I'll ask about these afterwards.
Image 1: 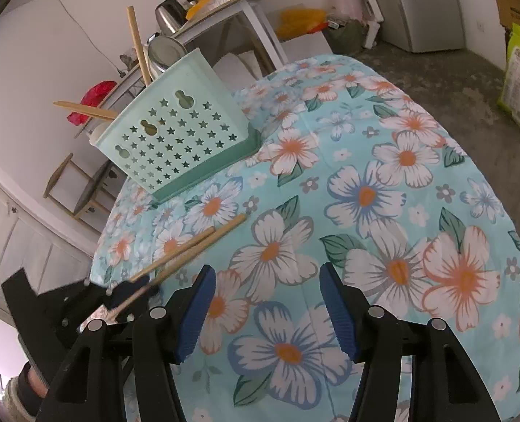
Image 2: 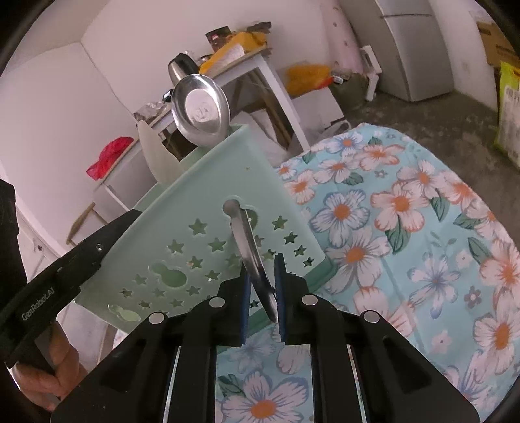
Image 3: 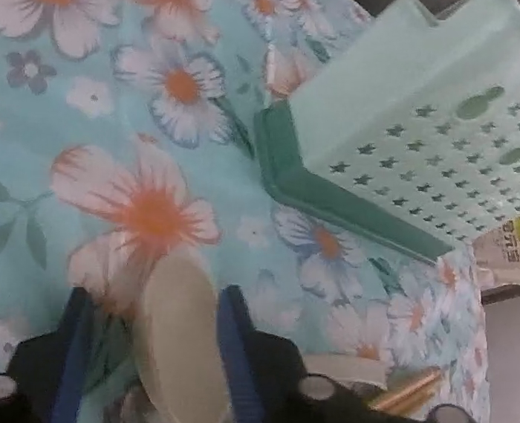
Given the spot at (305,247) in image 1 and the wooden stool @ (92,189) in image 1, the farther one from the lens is the wooden stool @ (92,189) in image 1.
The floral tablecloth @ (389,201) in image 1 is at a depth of 14.8 cm.
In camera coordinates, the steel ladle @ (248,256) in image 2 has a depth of 10.4 cm.
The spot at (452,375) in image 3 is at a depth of 31.2 cm.
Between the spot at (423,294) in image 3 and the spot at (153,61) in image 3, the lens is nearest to the spot at (153,61) in image 3.
